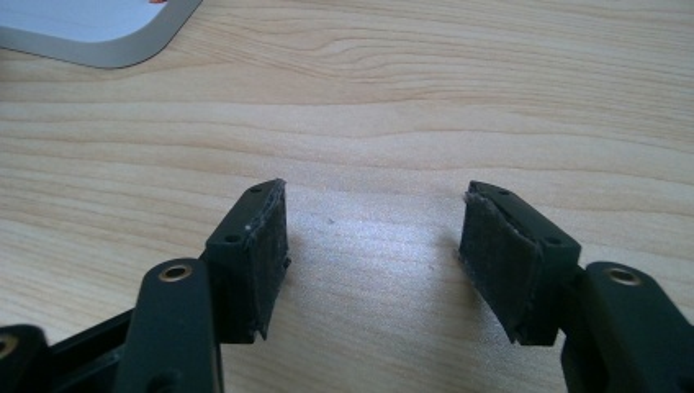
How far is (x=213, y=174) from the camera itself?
122 millimetres

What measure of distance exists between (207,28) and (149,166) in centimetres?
7.5

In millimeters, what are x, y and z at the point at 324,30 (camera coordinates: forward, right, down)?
(160, -10, -75)

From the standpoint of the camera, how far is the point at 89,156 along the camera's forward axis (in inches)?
4.92

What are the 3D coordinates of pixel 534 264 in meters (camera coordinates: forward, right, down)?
(0.067, 0.035, 0.013)

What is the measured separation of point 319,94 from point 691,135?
14.2 centimetres

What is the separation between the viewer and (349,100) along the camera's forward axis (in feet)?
0.457

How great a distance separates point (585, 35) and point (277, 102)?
0.467 feet

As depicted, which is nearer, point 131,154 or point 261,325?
point 261,325

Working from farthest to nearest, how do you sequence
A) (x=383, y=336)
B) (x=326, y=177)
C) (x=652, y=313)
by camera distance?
(x=326, y=177) → (x=383, y=336) → (x=652, y=313)

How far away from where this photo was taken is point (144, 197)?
11.7 cm

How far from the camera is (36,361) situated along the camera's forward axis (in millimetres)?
51

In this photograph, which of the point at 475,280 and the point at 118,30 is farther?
the point at 118,30

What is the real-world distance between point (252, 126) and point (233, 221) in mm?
68

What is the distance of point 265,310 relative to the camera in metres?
0.075

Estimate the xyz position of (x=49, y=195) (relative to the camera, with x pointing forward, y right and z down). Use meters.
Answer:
(0.117, -0.098, 0.000)

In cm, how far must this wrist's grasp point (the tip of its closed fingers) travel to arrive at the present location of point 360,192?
1.1

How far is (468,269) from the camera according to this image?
0.103 metres

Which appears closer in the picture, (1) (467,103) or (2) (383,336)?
(2) (383,336)

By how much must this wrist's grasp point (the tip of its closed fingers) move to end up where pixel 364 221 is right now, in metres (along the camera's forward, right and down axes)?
(0.002, -0.003, 0.002)

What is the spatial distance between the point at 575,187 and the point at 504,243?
0.065m

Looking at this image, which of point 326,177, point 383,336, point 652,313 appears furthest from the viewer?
point 326,177

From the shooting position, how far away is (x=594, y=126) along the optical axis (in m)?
0.135

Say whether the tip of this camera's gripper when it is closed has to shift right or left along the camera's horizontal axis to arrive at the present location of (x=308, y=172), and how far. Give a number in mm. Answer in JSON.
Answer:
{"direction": "left", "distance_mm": 22}

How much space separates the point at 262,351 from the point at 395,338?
1.41 inches

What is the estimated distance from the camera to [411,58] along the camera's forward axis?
0.498ft

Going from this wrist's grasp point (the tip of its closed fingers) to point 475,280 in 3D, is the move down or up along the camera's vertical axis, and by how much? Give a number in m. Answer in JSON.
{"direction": "down", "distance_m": 0.017}
